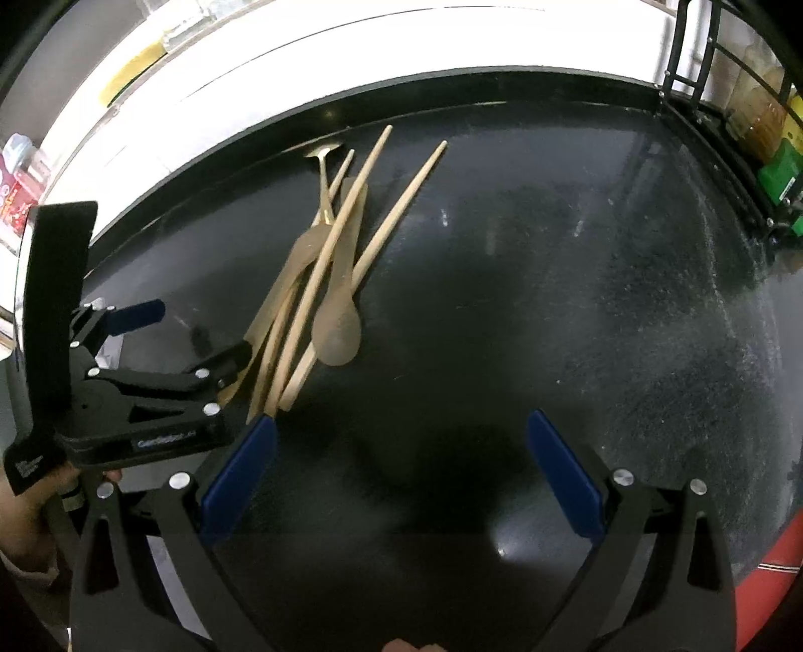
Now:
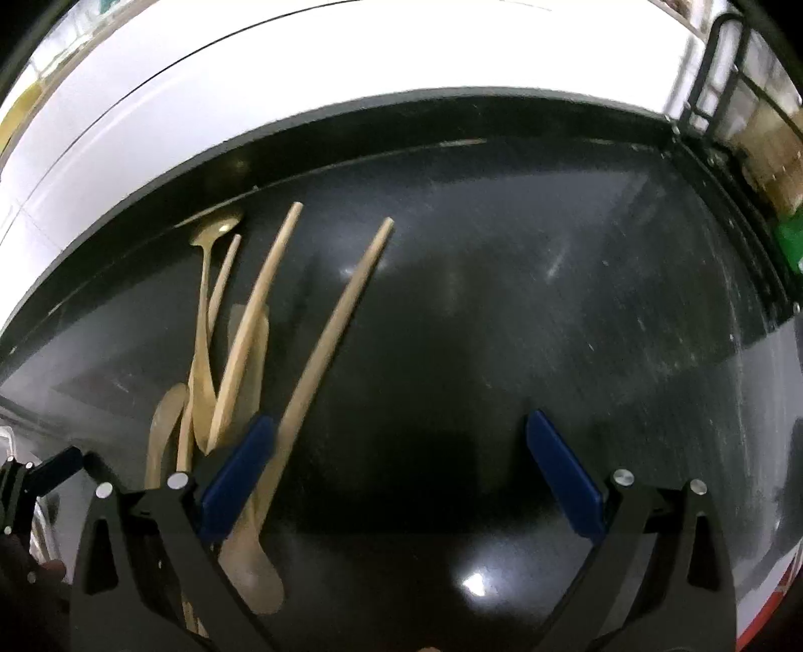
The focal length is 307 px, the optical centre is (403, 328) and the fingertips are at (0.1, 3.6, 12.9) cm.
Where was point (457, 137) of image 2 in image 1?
[487, 99]
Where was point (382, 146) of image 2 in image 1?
[436, 104]
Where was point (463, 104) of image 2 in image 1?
[488, 77]
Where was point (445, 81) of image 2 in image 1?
[476, 62]
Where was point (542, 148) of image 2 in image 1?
[549, 108]
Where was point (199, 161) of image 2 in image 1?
[306, 107]
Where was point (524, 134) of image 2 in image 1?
[535, 98]
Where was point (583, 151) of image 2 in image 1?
[583, 111]
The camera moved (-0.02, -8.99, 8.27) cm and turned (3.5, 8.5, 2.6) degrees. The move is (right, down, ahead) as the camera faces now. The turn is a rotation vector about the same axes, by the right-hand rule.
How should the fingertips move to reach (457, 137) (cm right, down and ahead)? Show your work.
Same point in image 1: (487, 99)
Lens distortion: too large to triangulate
Estimated depth ≈ 19.3 cm
Right of the camera ≈ 4.1 cm
Down from the camera ≈ -14.2 cm
From the fingertips = (right, down, depth) − fingertips = (4.1, -14.2, 19.3) − (0.1, 3.6, 12.9) = (4.0, -17.8, 6.4) cm
If I closed now, would that point be between the fingertips? no
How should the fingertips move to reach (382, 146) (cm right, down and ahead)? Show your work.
Same point in image 1: (436, 104)
Lens distortion: too large to triangulate
Estimated depth ≈ 18.9 cm
Right of the camera ≈ -1.4 cm
Down from the camera ≈ -12.9 cm
From the fingertips = (right, down, depth) − fingertips = (-1.4, -12.9, 18.9) − (0.1, 3.6, 12.9) = (-1.5, -16.5, 6.0) cm
If I closed now, would that point be between the fingertips? no
